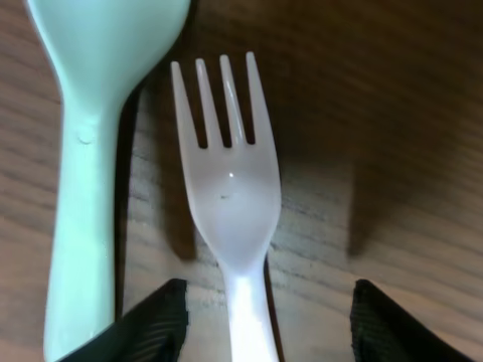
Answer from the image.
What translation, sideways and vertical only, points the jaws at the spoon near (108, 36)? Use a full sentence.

For a straight-on approach to the spoon near (108, 36), shift the end effector 31 mm left and 70 mm up.

